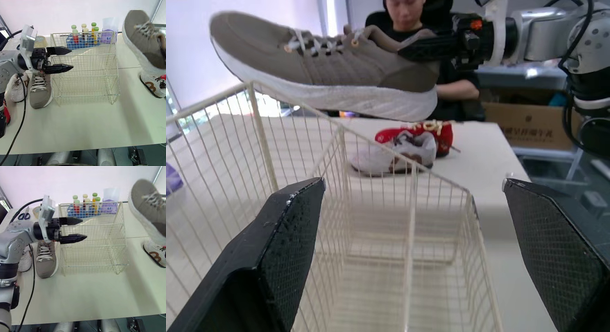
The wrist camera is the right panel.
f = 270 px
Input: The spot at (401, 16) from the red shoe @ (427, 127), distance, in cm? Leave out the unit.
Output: 55.8
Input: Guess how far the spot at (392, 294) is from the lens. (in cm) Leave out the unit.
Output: 32.1
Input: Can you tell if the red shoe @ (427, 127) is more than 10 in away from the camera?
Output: yes
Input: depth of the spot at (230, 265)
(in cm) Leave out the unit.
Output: 5.6
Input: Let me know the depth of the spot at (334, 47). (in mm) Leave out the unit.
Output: 297
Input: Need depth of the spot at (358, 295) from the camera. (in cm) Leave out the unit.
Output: 31.8
